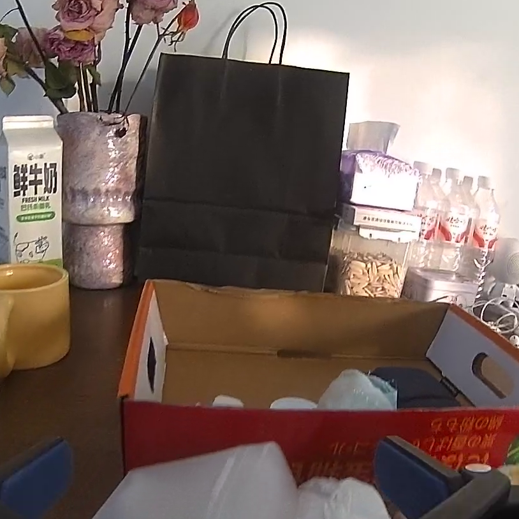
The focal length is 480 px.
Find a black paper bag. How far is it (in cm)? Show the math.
Position in the image: (247, 173)
Edges: (145, 166), (341, 183)
Size in the image = √((341 − 145)² + (183 − 166)²) = 197 px
Real size ≈ 25.6 cm
Distance = focal length × real size ÷ size in the image = 480 × 25.6 ÷ 197 = 62.4 cm
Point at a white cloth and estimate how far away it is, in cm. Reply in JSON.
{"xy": [345, 511], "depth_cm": 18.7}
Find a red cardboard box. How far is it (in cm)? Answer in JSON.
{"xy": [349, 440], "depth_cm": 26.1}
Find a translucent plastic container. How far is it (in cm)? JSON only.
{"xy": [196, 511], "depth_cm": 17.9}
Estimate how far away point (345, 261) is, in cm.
63.8
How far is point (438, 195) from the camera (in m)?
0.689
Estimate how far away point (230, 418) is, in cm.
24.8
